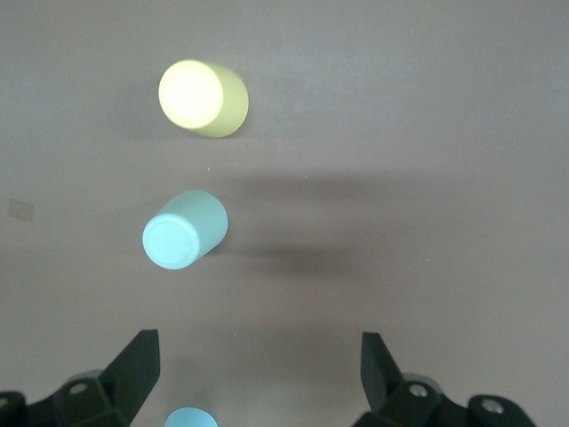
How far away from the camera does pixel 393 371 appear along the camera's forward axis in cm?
11.6

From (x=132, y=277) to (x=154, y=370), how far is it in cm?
31.5

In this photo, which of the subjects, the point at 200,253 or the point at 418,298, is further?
the point at 418,298

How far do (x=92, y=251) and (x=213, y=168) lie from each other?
7.40 inches

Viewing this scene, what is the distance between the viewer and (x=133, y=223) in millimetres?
411

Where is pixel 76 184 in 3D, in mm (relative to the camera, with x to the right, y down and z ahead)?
(-249, -36, 403)

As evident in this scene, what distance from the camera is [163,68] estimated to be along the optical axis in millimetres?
368

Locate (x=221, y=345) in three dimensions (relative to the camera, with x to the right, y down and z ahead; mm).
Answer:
(-84, 169, 444)

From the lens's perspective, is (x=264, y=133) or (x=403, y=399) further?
(x=264, y=133)

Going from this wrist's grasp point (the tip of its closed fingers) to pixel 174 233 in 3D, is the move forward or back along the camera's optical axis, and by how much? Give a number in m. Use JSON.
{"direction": "forward", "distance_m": 0.156}

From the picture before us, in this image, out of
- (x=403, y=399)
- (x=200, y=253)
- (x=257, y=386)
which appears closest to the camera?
(x=403, y=399)

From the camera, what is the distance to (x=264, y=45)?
0.358m

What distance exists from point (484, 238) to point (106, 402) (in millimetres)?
407

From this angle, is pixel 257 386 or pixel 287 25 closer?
pixel 287 25

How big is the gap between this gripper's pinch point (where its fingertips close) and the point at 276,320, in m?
0.277

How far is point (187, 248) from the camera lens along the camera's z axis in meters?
0.323

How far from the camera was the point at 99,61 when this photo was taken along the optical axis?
1.211 feet

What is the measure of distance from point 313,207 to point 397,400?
302 millimetres

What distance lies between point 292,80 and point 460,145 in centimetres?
19.5

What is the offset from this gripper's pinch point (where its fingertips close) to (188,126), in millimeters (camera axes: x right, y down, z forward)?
(-77, -138, 140)

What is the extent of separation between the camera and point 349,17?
34.7 centimetres

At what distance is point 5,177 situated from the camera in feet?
1.328

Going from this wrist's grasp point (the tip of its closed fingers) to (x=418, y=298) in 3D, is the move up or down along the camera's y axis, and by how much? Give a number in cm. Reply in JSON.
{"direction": "down", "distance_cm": 4.2}

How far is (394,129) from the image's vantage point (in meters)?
0.371

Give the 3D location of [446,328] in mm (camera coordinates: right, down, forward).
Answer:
(198, 141, 423)

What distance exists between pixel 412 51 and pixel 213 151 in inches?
9.29

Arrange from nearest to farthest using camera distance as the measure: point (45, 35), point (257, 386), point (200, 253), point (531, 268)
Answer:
point (200, 253) < point (45, 35) < point (531, 268) < point (257, 386)
